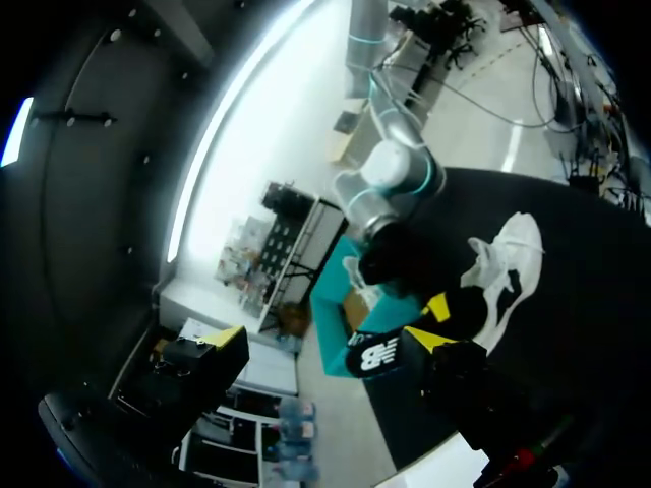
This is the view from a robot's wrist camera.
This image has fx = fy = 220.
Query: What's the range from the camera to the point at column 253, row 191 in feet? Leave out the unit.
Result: 9.7
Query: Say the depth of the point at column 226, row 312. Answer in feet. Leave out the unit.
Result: 10.6
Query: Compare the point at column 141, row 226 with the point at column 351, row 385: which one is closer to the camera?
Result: point at column 351, row 385
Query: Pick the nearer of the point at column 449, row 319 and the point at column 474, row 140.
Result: point at column 449, row 319
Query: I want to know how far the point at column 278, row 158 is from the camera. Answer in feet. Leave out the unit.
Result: 9.3
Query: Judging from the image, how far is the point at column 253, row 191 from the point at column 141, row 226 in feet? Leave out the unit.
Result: 6.4
